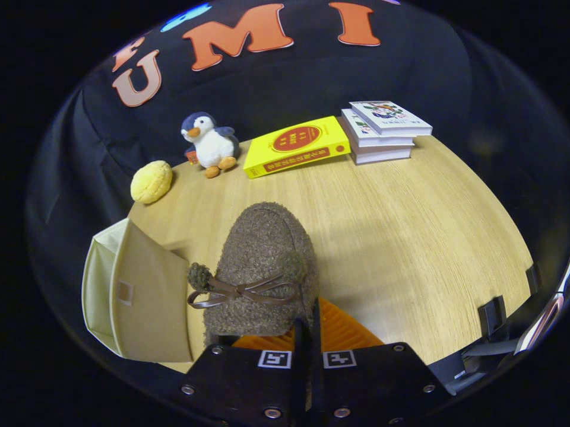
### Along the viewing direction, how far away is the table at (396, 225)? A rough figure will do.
12 inches

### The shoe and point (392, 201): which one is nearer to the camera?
the shoe

